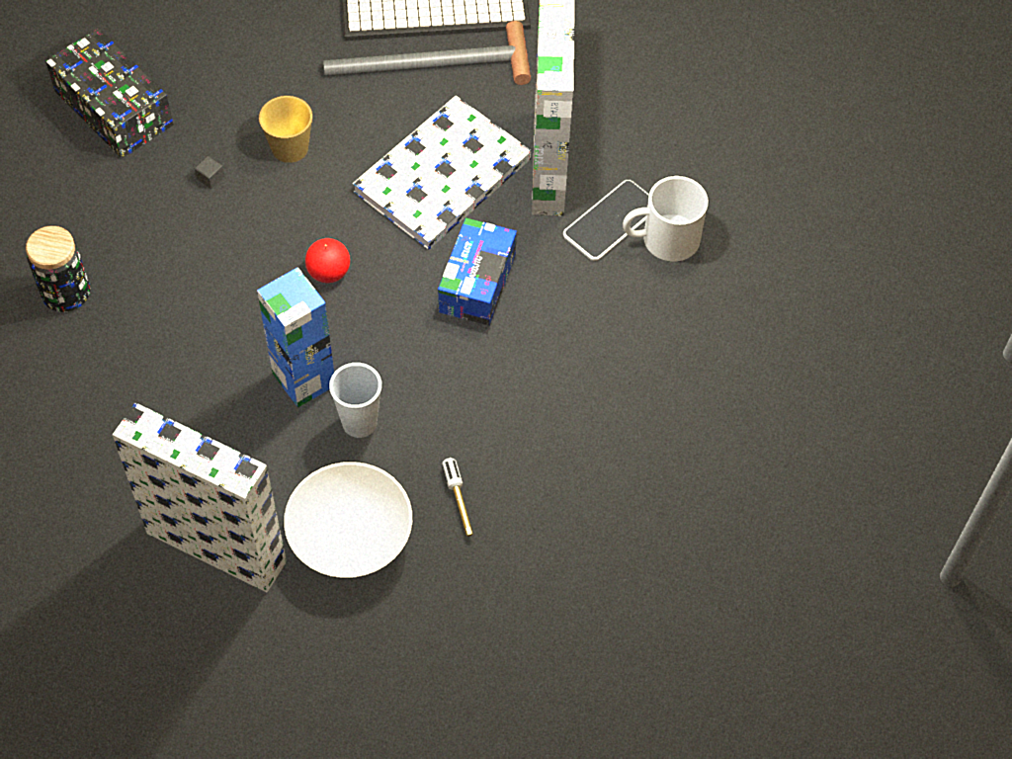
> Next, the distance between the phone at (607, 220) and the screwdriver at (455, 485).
51 centimeters.
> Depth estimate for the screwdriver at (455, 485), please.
256 centimeters.
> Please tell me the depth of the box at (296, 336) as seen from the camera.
249 centimeters.
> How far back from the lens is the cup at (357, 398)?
261 centimeters.
